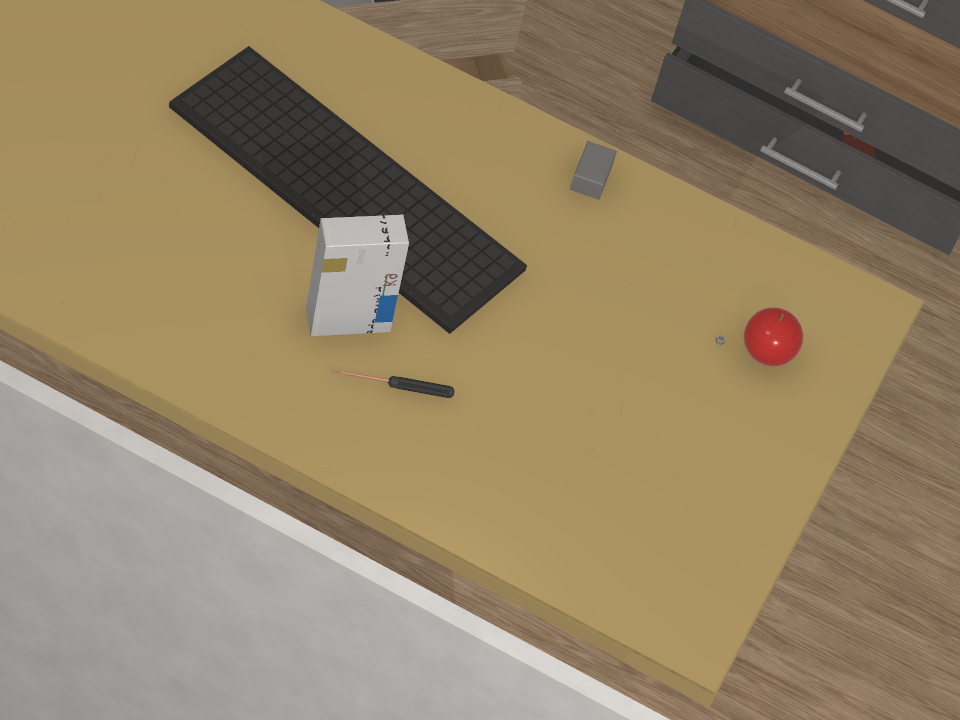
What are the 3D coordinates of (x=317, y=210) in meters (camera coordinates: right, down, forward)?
(-0.182, -0.167, 2.810)

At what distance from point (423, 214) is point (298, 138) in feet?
0.565

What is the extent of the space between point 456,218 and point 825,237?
1369 mm

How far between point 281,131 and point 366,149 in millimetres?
99

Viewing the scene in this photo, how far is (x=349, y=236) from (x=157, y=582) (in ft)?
1.337

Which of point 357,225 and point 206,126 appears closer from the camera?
point 357,225

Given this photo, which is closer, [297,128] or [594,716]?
[594,716]

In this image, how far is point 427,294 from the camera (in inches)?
108.82

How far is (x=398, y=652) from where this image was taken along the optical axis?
239.8cm

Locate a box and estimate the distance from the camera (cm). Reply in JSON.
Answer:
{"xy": [356, 274], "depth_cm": 264.7}

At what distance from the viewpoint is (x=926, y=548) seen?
3.745m

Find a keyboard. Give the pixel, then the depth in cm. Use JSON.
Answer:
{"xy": [346, 182], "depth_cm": 283.6}

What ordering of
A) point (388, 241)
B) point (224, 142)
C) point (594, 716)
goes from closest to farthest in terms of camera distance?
1. point (594, 716)
2. point (388, 241)
3. point (224, 142)

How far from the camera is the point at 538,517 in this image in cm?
263.6

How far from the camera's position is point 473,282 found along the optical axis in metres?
2.781

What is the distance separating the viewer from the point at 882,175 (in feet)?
13.174

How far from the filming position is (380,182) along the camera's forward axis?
284.4 cm

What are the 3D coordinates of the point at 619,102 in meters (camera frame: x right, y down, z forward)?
(0.231, -0.427, 4.169)

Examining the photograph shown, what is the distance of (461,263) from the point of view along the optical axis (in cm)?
279.4
